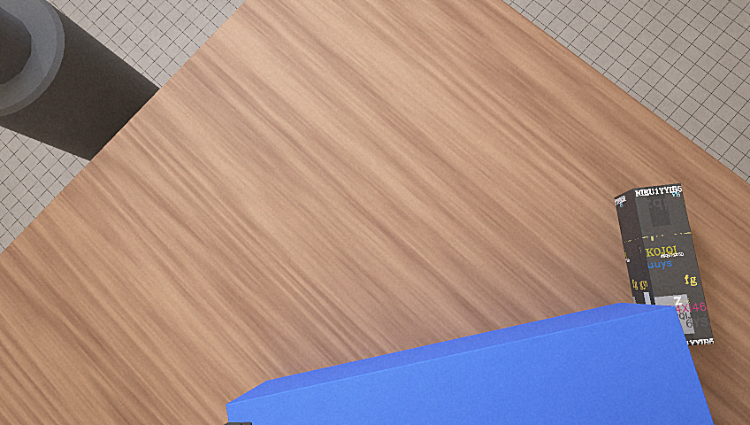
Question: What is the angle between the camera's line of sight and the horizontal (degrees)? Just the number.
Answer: 79

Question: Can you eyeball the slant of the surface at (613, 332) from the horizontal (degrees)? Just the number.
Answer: 0

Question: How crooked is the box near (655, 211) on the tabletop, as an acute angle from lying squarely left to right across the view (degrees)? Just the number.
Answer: 84

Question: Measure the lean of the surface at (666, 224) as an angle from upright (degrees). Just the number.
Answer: 90

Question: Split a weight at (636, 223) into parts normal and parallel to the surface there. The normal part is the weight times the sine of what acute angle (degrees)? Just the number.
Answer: 2

